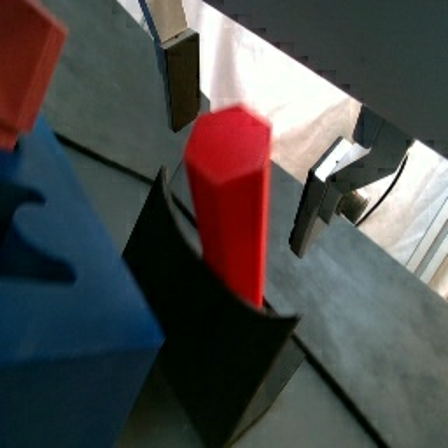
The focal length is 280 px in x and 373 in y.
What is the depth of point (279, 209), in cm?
47.2
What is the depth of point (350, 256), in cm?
42.0
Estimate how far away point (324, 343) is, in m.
0.342
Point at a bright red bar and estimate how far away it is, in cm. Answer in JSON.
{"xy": [228, 153], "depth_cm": 11.8}
